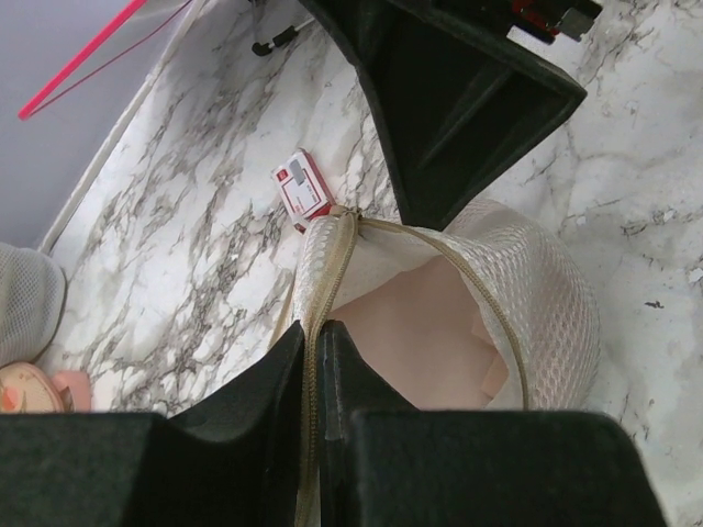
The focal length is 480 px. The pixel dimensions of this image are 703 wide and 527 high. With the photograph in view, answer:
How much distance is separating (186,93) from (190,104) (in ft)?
0.081

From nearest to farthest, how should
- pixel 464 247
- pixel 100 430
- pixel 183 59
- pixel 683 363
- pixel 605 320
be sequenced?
1. pixel 100 430
2. pixel 464 247
3. pixel 683 363
4. pixel 605 320
5. pixel 183 59

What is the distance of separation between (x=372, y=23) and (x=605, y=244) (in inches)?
8.89

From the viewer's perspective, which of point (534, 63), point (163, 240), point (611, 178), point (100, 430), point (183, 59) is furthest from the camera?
point (183, 59)

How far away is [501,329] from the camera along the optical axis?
0.581ft

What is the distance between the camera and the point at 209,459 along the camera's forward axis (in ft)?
0.131

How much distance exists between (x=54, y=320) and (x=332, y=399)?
0.578 metres

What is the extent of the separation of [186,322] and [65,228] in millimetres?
296

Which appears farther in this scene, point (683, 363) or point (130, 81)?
point (130, 81)

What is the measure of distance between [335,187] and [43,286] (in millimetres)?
376

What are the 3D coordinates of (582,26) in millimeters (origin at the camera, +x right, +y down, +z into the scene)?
(65, -67, 136)

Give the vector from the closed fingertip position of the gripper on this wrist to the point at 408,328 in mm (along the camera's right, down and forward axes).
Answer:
(34, 6, 45)

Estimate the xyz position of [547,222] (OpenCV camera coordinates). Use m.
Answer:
(0.127, -0.027, 0.313)

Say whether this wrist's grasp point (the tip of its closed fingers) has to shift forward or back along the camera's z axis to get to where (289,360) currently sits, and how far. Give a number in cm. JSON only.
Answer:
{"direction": "back", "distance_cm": 4.4}

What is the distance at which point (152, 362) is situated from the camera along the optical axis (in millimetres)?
453

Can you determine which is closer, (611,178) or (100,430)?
(100,430)

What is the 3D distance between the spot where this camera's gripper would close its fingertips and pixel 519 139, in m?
0.089

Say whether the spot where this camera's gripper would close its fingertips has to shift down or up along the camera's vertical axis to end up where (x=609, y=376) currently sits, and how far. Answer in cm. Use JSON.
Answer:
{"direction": "down", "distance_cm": 4.3}

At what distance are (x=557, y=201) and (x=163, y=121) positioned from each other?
470 mm

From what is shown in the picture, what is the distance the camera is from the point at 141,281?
500 mm

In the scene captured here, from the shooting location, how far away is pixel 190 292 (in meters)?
0.457

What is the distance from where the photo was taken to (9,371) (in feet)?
1.658

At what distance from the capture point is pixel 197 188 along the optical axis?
0.503 metres

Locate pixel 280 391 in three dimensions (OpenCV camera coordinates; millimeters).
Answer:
(-13, 24, 88)

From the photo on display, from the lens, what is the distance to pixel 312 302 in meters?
0.136

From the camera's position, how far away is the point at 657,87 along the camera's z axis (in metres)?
0.306

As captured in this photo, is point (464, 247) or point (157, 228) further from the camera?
point (157, 228)
